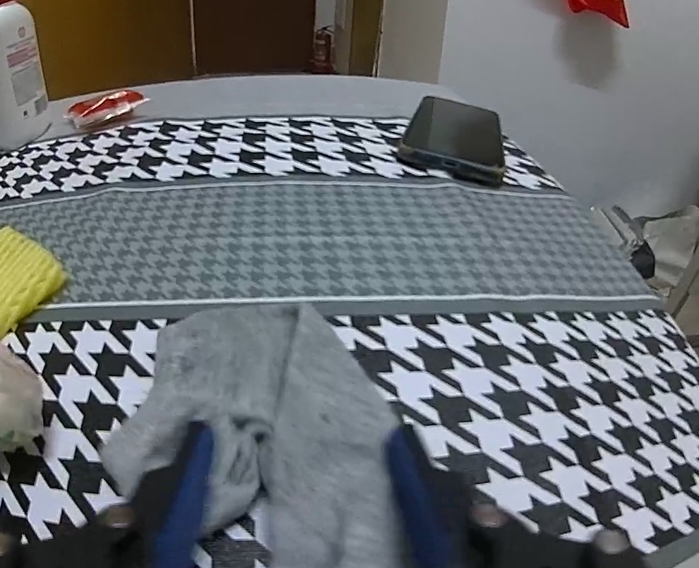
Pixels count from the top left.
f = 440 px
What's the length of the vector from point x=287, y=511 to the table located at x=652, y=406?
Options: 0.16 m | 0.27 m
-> 0.16 m
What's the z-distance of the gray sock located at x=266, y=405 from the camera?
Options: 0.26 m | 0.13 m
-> 0.13 m
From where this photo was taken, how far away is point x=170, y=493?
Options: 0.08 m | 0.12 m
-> 0.08 m
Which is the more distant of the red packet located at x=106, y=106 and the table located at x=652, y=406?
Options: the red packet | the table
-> the red packet
